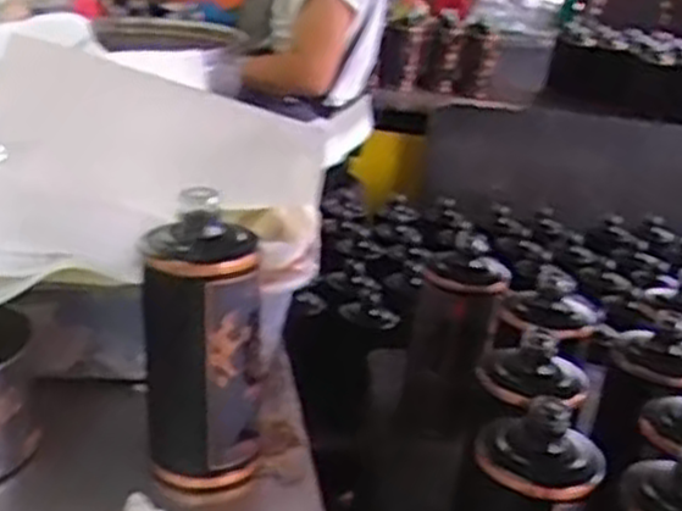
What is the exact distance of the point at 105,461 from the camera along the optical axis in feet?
2.162

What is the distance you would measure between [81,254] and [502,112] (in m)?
1.763

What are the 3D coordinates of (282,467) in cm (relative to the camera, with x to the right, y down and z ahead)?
(-4.1, 14.8, 66.3)

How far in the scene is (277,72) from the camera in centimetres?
197.0

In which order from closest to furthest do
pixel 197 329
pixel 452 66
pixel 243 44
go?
pixel 197 329 → pixel 243 44 → pixel 452 66

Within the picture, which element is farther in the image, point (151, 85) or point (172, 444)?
point (151, 85)

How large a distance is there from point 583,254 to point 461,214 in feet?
0.728

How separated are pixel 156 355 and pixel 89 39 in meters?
0.540

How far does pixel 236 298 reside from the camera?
1.981ft

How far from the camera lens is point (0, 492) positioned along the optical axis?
63.5 cm

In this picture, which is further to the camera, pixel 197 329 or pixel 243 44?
pixel 243 44

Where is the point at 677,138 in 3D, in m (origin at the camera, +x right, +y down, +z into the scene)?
(0.765, -0.266, 2.209)

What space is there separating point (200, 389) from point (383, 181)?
1.758 metres

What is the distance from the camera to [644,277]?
5.091 feet

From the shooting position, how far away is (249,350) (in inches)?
24.37

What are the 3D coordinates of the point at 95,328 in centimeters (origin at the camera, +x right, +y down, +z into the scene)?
(-18.9, 5.7, 73.4)

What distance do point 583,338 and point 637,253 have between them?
0.892 m

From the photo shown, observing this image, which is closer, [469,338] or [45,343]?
[45,343]

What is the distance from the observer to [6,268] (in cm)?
67.3

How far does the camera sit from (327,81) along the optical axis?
6.241 feet

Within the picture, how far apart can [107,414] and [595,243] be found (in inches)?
45.38

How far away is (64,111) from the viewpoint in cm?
91.0

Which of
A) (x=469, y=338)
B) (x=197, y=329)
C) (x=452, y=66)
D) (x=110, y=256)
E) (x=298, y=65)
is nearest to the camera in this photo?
(x=197, y=329)
